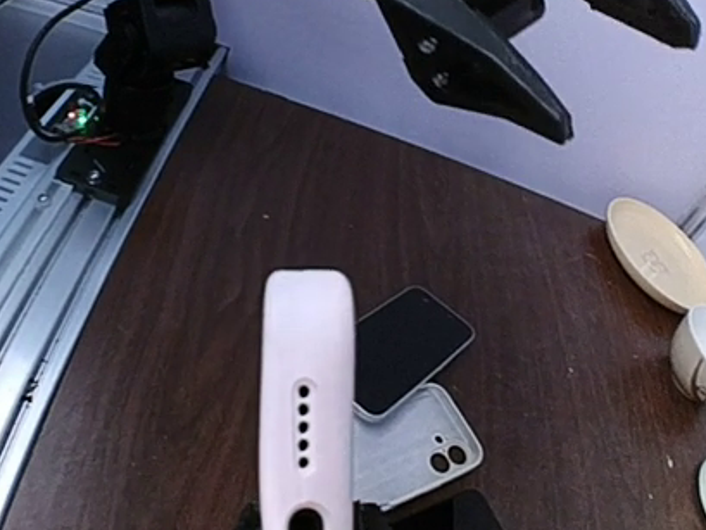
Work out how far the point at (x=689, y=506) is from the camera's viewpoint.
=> 462 mm
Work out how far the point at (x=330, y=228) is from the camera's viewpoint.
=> 527 mm
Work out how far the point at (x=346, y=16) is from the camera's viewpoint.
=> 624 mm
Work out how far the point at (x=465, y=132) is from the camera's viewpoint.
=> 733 mm
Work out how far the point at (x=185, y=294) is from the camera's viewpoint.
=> 419 mm
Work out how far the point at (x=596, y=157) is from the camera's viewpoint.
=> 751 mm
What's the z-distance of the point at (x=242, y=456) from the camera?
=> 355 mm
